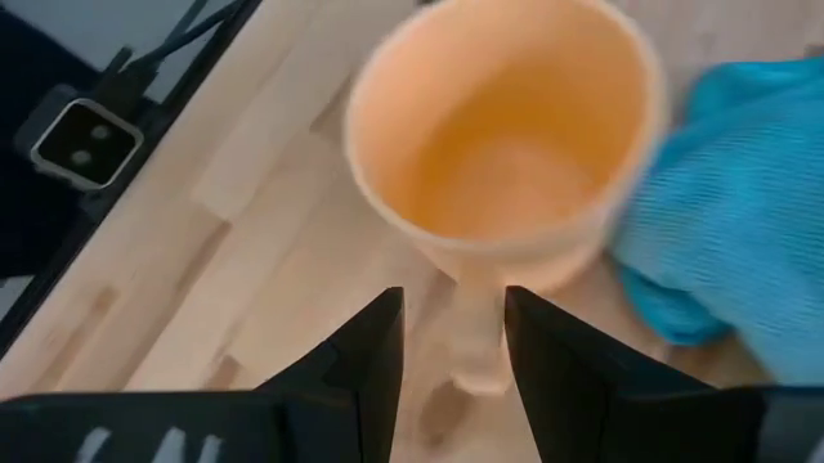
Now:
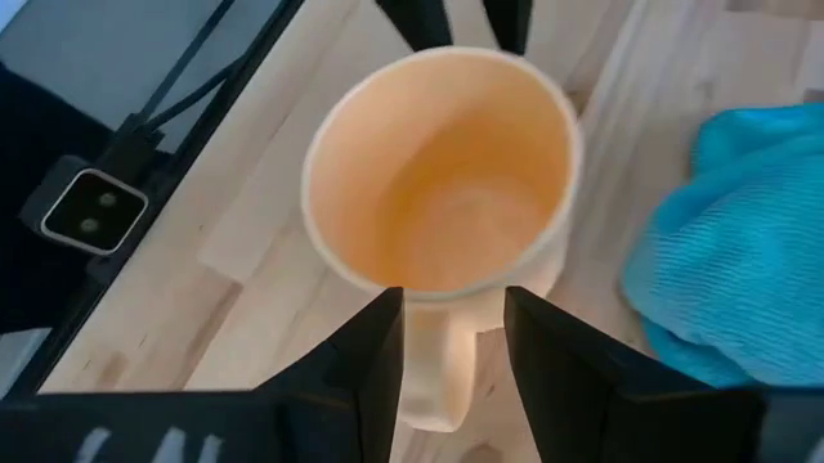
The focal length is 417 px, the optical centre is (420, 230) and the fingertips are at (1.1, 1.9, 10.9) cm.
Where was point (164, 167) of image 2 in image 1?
[159, 104]
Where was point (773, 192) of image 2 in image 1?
[755, 136]
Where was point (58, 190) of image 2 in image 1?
[51, 118]
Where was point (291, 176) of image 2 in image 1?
[286, 118]
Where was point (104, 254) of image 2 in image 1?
[98, 188]
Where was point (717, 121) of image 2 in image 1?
[714, 73]
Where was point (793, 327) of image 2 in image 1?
[760, 266]
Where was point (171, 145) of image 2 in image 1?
[166, 84]
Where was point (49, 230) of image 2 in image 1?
[42, 158]
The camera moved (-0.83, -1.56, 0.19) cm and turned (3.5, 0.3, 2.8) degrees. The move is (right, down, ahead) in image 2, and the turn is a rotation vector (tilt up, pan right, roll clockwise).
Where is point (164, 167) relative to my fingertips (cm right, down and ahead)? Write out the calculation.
Same point in image 1: (159, 104)
Lens distortion: small, but the point shifts too little to triangulate reliably
Depth by eye ≈ 27.8 cm
Right of the camera ≈ -17.3 cm
Down from the camera ≈ -4.3 cm
From the fingertips = (right, down, depth) − fingertips = (-17.3, -4.3, 27.8) − (1.1, 1.9, 10.9) = (-18.4, -6.2, 16.9) cm
Between the fingers? no
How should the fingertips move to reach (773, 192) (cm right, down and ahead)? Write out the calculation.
Same point in image 1: (755, 136)
Lens distortion: small
Without the rotation = (755, 136) rotated by (-3.5, -0.3, -2.8) degrees = (743, 147)
Shift in y = 147 − 192 = -45 px
Pixels from centre = 147 − 230 = -83 px
Depth = (focal length × move down − pixels from centre × move ahead) / shift = (417 × (-1.56) − (-83) × 0.19) / (-45) = (-650.52 − (-15.77)) / (-45) = -634.75 / (-45) = 14.1 cm
Right of the camera ≈ 12.1 cm
Down from the camera ≈ -1.3 cm
From the fingertips = (right, down, depth) − fingertips = (12.1, -1.3, 14.1) − (1.1, 1.9, 10.9) = (11.0, -3.2, 3.2) cm
Between the fingers? no
